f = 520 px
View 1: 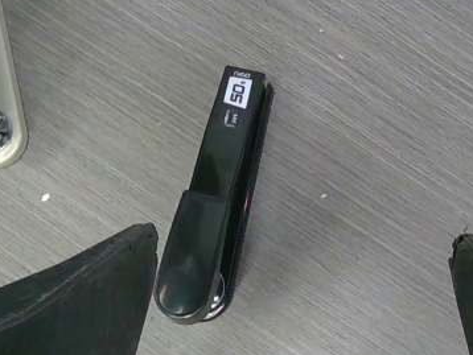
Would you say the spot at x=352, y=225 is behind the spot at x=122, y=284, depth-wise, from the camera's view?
Yep

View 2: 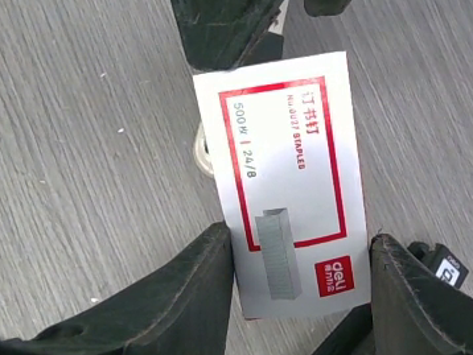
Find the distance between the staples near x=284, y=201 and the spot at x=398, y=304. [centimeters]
Roughly 4.2 cm in a straight line.

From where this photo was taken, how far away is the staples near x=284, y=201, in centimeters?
Its depth is about 13.3 cm.

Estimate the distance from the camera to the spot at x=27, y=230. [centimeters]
Around 29.3 cm.

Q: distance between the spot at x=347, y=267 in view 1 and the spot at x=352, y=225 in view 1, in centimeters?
2.6 cm

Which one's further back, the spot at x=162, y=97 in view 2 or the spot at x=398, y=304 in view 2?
The spot at x=162, y=97 in view 2 is further away.

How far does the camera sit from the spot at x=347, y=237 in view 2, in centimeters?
13.4 cm.

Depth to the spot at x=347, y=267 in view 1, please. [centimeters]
Roughly 31.4 cm from the viewpoint.

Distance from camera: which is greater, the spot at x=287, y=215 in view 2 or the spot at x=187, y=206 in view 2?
The spot at x=187, y=206 in view 2 is the more distant one.

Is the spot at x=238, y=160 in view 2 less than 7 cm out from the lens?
Nope

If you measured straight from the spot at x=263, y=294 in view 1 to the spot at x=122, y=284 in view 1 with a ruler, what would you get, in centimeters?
They're about 20.0 cm apart.

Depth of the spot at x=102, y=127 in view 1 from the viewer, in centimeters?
34.1 cm.

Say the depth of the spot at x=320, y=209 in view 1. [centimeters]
Roughly 32.0 cm from the viewpoint.

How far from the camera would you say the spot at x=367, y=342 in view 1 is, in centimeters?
About 30.8 cm.

